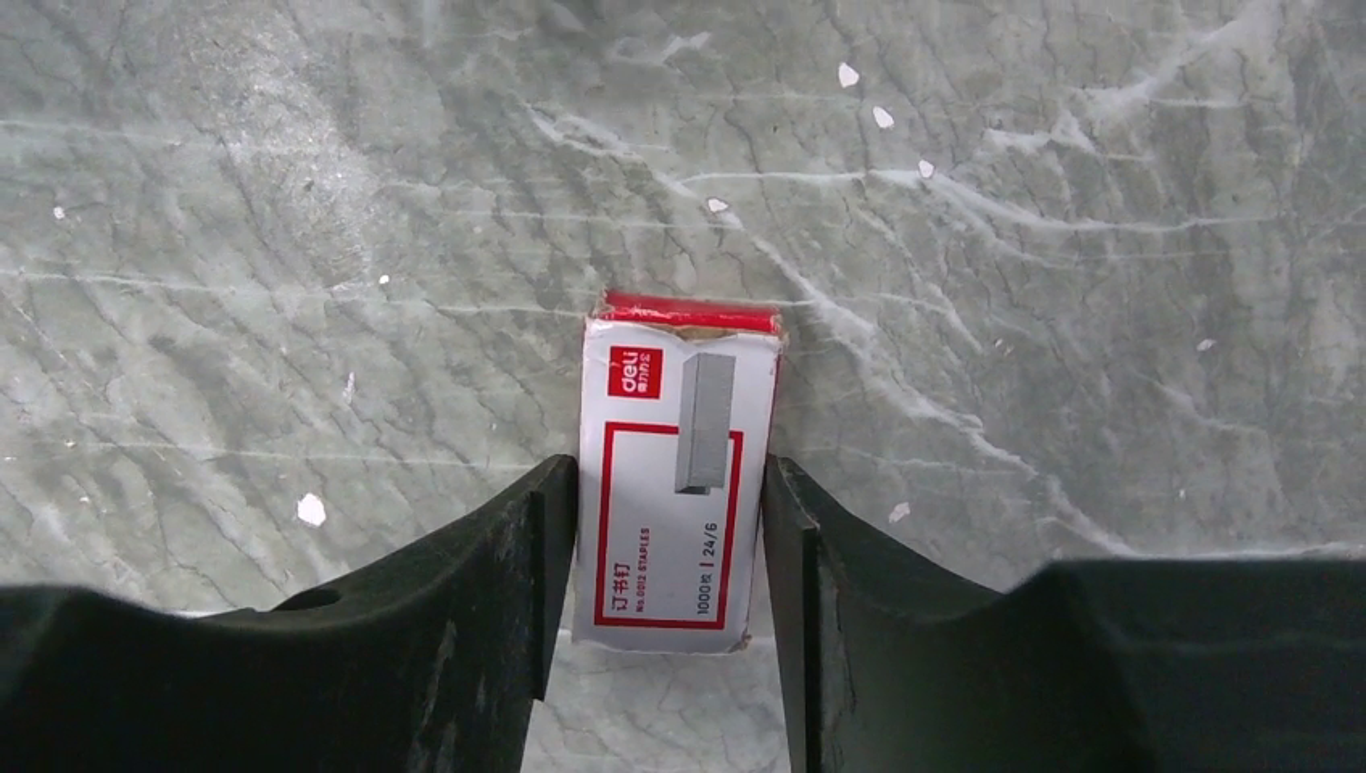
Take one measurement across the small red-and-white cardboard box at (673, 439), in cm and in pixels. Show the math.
Actual span ~ 7.3 cm
Endpoints: (653, 651), (687, 300)
Span in pixels = sqrt((687 - 653)**2 + (651 - 300)**2) = 353 px
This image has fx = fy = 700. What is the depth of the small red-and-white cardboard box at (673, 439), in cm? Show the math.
Depth = focal length * actual span / span in pixels = 700 * 7.3 / 353 = 14.5 cm
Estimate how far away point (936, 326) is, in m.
0.148
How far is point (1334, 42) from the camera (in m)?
0.137
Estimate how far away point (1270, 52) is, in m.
0.137
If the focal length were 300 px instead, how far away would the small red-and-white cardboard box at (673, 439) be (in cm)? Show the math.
Depth = focal length * actual span / span in pixels = 300 * 7.3 / 353 = 6.2 cm
